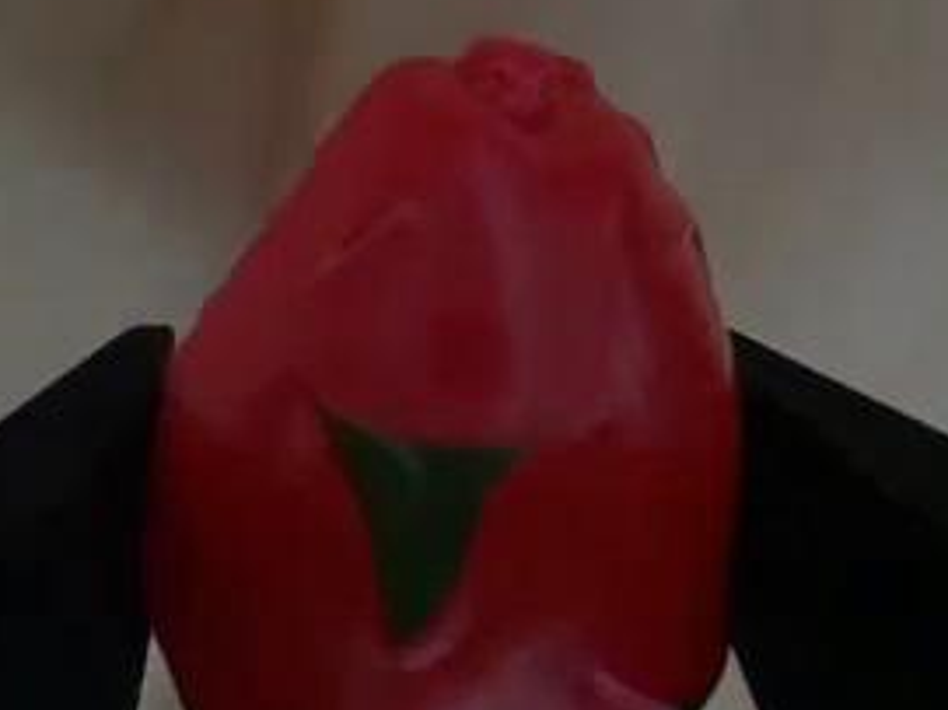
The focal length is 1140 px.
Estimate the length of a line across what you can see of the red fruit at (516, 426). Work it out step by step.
Actual size: about 4.2 cm
Endpoints: (162, 426), (736, 426)
Size in pixels = 736 - 162 = 574 px
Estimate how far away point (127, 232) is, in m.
0.119
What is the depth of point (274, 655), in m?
0.077
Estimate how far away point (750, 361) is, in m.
0.095
